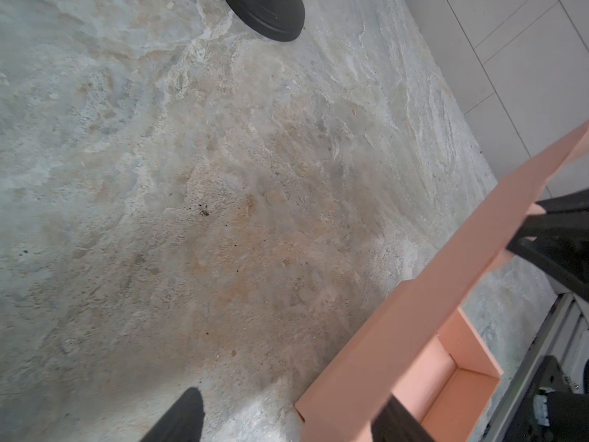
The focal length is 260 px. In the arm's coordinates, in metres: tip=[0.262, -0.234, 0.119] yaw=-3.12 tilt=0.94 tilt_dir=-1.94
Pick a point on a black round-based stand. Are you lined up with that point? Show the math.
Black round-based stand: pixel (273, 17)
Where the gripper would land if lowered vertically: (209, 383)
Offset right in the image ~ 0.033 m
Offset up in the image ~ 0.374 m
Image right, in the arm's axes = (cos(yaw), sin(yaw)) = (cos(-3.12), sin(-3.12)) = (-1.000, -0.022)
Image up, in the arm's axes = (-sin(yaw), cos(yaw)) = (0.022, -1.000)
Move = offset right * image right + offset up * image up = 0.033 * (-1.000, -0.022) + 0.374 * (0.022, -1.000) = (-0.025, -0.375) m
New position = tip + move = (0.262, -0.234) + (-0.025, -0.375) = (0.237, -0.609) m
Distance to move = sqrt((-0.025)**2 + (-0.375)**2) = 0.376 m
Lined up (within 0.02 m)? 0.376 >= 0.02, so no
